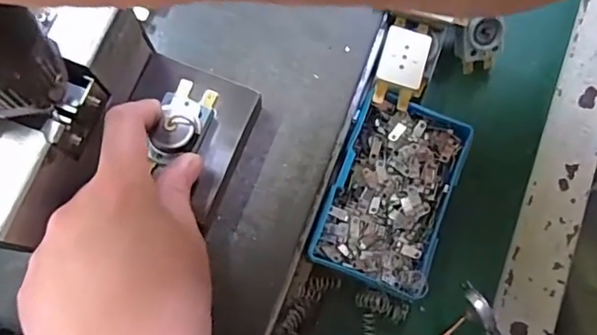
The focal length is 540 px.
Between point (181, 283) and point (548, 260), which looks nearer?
point (181, 283)

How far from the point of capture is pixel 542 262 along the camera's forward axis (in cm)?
34.4

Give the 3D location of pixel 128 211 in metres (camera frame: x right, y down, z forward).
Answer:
(-0.069, 0.018, 0.220)

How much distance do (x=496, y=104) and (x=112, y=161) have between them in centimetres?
26.4

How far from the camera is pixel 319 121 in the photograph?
12.80 inches

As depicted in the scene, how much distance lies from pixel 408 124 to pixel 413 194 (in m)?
0.04

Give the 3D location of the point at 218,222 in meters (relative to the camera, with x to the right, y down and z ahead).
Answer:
(-0.046, 0.031, 0.310)

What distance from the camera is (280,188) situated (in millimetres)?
316

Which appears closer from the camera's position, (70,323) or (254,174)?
(70,323)

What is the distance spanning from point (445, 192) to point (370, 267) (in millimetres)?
65

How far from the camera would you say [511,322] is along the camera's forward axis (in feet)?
1.09

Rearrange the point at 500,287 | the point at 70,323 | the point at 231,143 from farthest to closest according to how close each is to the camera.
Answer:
the point at 500,287 → the point at 231,143 → the point at 70,323

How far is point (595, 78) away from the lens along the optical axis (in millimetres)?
372

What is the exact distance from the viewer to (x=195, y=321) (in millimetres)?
205

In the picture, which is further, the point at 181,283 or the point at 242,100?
the point at 242,100

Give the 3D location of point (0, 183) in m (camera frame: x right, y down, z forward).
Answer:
(-0.127, 0.007, 0.231)

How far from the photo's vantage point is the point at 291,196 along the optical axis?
316mm

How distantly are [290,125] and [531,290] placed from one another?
7.21 inches

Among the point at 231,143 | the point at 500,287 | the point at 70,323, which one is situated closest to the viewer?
the point at 70,323

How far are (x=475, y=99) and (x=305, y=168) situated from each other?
13.9cm

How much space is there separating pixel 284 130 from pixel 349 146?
4.1 cm

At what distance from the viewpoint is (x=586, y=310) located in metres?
0.34

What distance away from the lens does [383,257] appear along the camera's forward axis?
0.33 m
